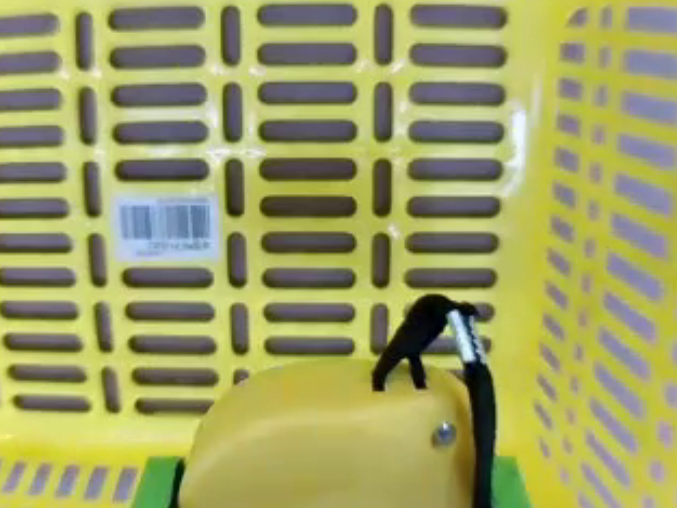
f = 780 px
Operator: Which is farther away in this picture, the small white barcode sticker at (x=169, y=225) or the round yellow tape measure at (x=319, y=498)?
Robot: The more distant is the small white barcode sticker.
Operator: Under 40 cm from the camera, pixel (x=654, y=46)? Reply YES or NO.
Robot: YES
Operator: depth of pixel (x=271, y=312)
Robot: Approximately 29.6 cm.
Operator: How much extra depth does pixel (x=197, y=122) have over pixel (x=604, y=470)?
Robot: Just about 4.3 cm.
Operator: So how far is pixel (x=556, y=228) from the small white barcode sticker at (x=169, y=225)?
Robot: Roughly 13.9 cm.
